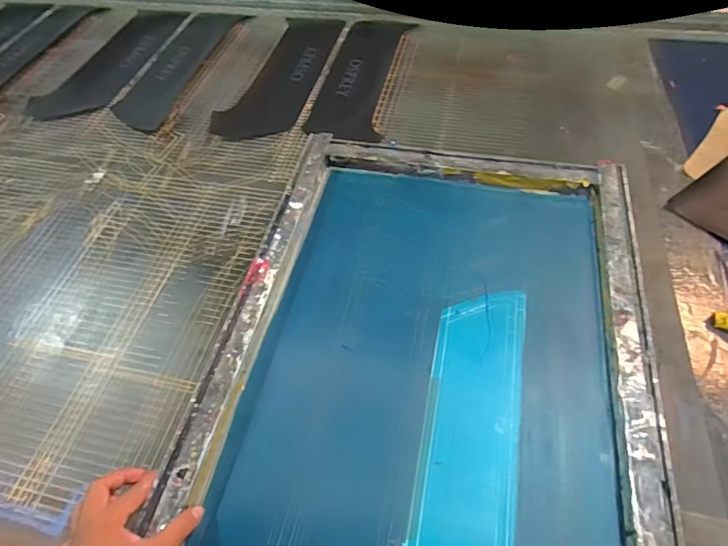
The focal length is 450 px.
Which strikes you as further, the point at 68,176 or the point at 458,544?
the point at 68,176

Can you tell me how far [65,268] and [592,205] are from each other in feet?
2.572

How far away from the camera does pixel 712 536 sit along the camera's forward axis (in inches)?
17.18

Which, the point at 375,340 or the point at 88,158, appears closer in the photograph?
the point at 375,340

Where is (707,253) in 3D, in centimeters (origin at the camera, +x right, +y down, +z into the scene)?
(46.8, -2.7, 61.9)

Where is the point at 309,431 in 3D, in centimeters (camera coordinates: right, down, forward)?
(-6.2, 17.8, 51.0)

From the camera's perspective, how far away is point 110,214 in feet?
2.397

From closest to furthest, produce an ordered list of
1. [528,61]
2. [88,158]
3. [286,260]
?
[286,260] < [88,158] < [528,61]

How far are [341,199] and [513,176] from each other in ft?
0.879

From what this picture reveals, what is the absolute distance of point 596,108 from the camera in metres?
0.802

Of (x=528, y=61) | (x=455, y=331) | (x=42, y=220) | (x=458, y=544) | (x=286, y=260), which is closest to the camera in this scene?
(x=458, y=544)

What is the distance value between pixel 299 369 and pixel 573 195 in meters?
0.484

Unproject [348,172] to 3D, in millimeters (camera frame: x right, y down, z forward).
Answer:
(-26, -164, 740)

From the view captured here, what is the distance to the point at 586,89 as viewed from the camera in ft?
2.730

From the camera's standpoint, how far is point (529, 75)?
87.1 cm

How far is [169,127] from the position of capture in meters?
0.859

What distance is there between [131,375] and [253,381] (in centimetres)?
15.7

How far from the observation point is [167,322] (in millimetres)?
608

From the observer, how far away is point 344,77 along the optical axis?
0.908 metres

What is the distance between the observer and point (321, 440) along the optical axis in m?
0.503

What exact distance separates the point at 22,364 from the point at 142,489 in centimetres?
27.8

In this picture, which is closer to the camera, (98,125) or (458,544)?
(458,544)

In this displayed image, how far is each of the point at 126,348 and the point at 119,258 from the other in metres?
0.157
